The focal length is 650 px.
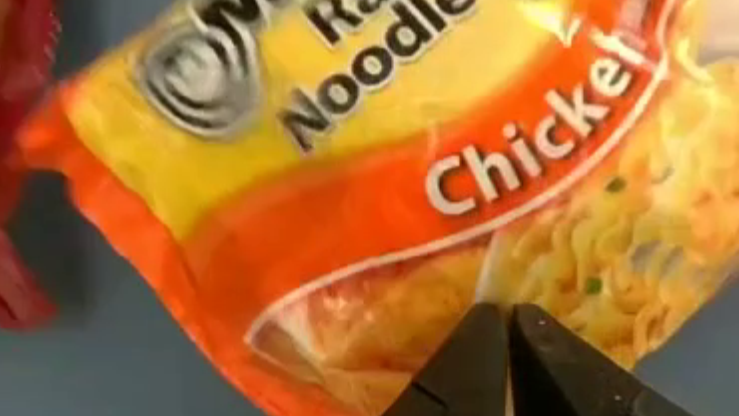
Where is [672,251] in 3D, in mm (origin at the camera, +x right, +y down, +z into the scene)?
(52, 7, 106)

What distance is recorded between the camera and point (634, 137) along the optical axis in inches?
4.08

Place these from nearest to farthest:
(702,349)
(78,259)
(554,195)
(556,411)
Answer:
(556,411) → (554,195) → (702,349) → (78,259)

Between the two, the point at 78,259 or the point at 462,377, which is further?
the point at 78,259

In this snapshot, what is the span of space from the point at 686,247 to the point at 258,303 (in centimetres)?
7.3

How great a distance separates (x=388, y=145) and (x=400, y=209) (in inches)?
0.41

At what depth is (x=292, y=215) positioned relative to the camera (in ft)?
0.359

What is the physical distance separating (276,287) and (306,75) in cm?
3.5

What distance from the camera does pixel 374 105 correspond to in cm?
10.6

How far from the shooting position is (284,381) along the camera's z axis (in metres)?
0.114

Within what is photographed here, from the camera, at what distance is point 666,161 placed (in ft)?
0.341

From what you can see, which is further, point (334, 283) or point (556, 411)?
point (334, 283)

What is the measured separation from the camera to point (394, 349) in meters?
0.109

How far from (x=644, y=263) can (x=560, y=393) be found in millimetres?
44

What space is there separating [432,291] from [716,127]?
0.056 meters

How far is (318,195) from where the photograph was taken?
108 mm

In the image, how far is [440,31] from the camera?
0.349 ft

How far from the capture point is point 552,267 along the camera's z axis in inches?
4.14

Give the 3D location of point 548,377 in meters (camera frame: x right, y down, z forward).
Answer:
(0.022, 0.021, 0.077)

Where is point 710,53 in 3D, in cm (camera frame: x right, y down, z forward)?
(5.9, -2.7, 10.8)

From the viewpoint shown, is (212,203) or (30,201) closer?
(212,203)

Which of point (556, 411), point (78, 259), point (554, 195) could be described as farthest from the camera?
point (78, 259)

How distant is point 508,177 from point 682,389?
0.066 metres
